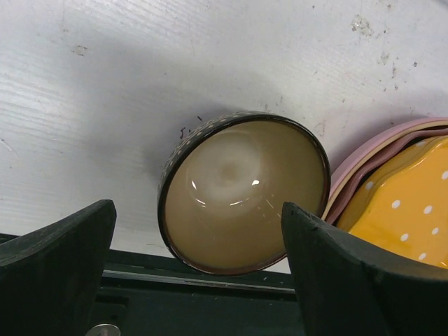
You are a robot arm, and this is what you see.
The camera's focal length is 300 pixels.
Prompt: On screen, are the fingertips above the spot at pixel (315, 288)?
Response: yep

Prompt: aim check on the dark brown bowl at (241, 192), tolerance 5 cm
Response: nope

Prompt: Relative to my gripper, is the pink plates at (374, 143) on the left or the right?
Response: right

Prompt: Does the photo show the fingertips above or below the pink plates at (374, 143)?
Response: below

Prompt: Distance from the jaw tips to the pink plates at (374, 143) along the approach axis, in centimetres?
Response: 8.4

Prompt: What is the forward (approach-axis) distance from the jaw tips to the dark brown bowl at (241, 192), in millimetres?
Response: 61

